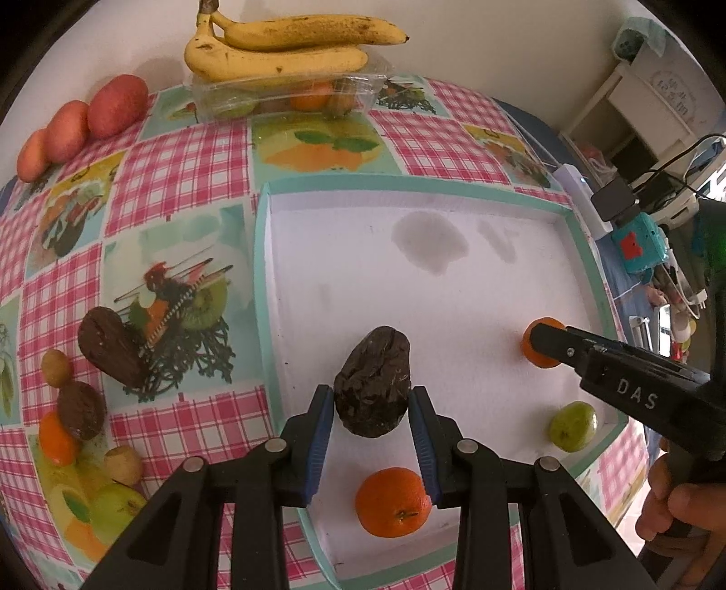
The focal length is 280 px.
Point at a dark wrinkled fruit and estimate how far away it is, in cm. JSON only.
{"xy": [371, 388], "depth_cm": 11.8}
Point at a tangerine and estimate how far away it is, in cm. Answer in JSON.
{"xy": [391, 500], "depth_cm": 10.9}
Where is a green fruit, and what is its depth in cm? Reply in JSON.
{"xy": [573, 427], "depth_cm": 14.7}
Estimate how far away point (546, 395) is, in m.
0.180
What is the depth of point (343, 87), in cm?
17.4
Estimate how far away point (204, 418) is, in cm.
12.6
